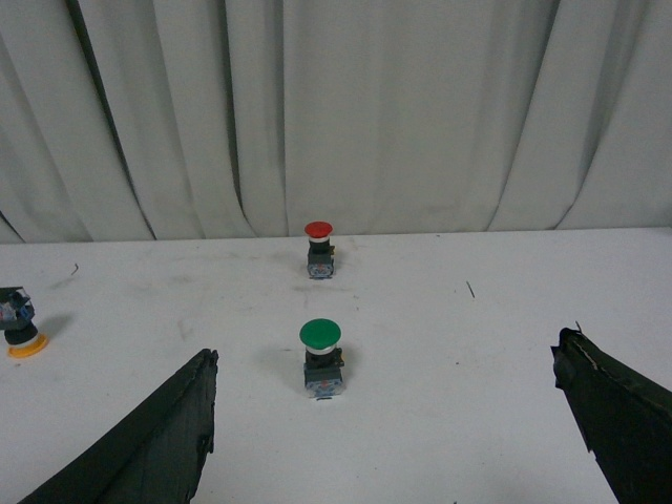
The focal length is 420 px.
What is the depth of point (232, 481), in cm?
34.4
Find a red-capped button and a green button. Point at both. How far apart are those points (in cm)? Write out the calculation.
Red-capped button: pixel (316, 230), depth ≈ 56.8 cm
Green button: pixel (320, 333), depth ≈ 38.0 cm
Difference in the image plane ≈ 10.6 cm
Depth difference = 56.8 − 38.0 = 18.8 cm
Distance = √(difference in the image plane² + depth difference²) = √(10.6² + 18.8²) = 21.6 cm
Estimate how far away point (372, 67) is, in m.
0.544
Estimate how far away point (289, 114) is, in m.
0.572
